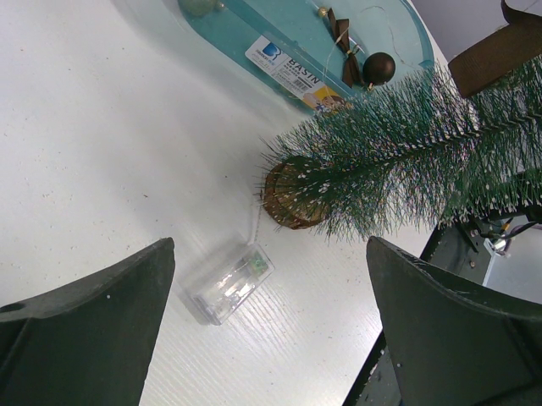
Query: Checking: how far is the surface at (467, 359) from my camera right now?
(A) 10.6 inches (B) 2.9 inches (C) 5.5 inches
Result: B
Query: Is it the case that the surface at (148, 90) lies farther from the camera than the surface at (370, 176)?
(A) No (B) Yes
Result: B
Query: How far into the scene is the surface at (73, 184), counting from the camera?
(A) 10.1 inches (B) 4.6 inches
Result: A
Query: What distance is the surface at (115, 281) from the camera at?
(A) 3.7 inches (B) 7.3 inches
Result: A
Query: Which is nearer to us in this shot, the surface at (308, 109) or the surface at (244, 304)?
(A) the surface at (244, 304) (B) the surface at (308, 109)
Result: A
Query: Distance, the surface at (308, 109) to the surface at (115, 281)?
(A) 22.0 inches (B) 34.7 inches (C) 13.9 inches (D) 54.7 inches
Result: C
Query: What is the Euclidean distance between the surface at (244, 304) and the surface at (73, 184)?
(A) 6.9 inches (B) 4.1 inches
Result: A
